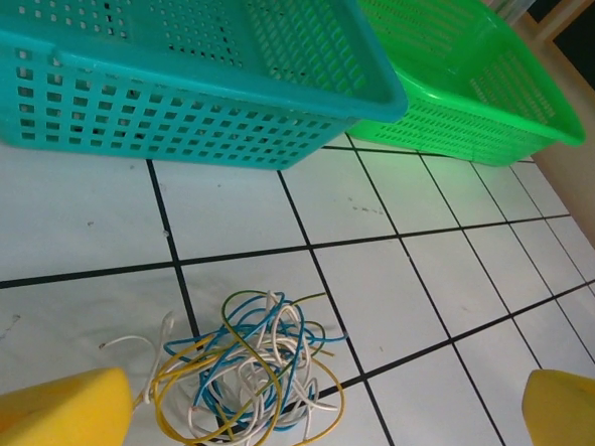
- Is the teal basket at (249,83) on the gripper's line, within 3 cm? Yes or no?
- no
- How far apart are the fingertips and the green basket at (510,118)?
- 37 cm
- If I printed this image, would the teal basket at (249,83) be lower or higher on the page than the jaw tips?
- higher
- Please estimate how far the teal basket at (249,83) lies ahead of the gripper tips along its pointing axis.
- 13 cm
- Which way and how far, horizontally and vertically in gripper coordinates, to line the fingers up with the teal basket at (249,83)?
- 4 cm to the left; 6 cm up
